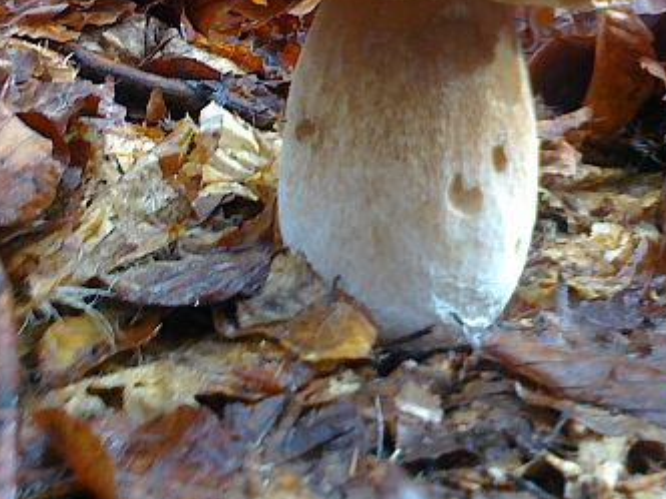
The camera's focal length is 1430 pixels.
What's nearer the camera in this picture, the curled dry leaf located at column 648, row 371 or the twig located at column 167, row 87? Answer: the curled dry leaf
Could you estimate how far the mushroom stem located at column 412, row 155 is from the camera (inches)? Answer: around 14 in
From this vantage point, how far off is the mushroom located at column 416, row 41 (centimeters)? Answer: around 36 cm
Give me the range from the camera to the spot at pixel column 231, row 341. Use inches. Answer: around 14 in
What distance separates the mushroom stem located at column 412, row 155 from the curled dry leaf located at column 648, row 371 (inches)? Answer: around 3 in
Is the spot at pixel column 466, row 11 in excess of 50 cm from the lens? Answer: no
